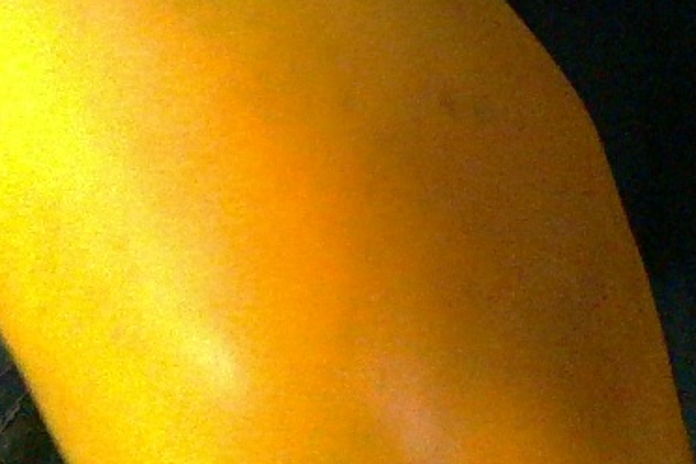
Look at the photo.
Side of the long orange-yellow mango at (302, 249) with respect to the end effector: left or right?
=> left
